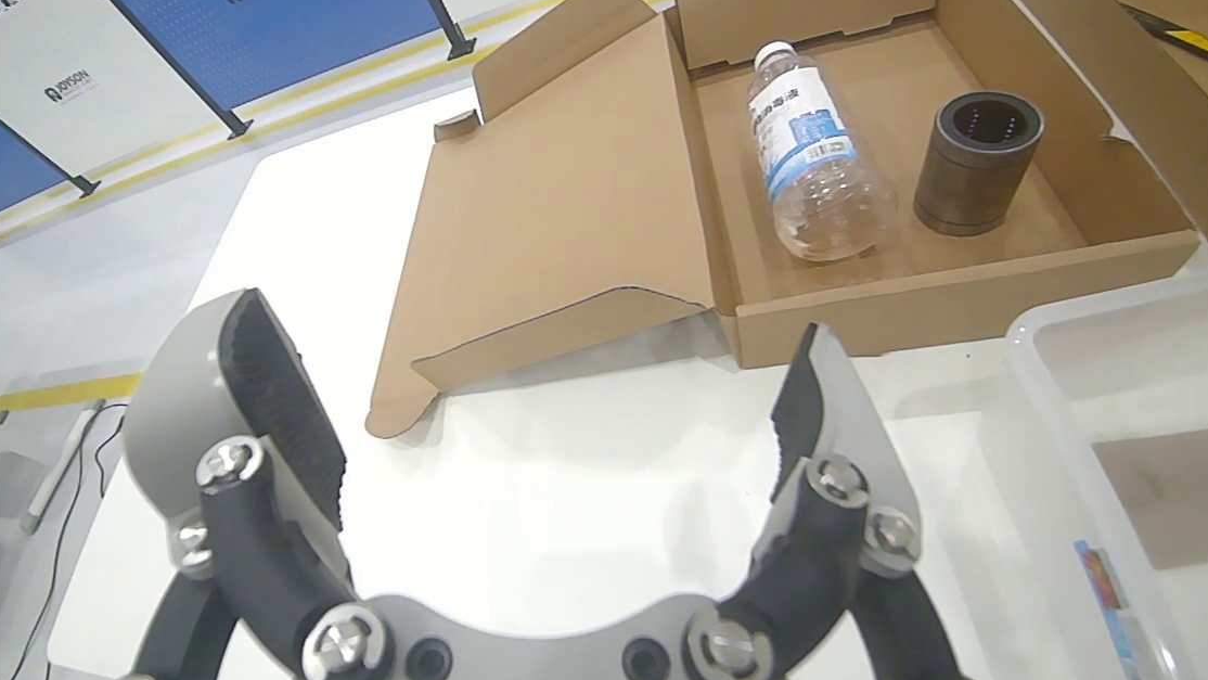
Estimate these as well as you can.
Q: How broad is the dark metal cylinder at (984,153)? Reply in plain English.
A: Around 5.0 centimeters, I'd say.
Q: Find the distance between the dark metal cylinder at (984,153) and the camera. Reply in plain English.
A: 25.8 centimeters or so.
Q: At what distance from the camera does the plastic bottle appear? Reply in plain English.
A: 29.2 centimeters or so.
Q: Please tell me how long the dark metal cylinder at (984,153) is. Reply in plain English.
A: I'd say 8.3 centimeters.
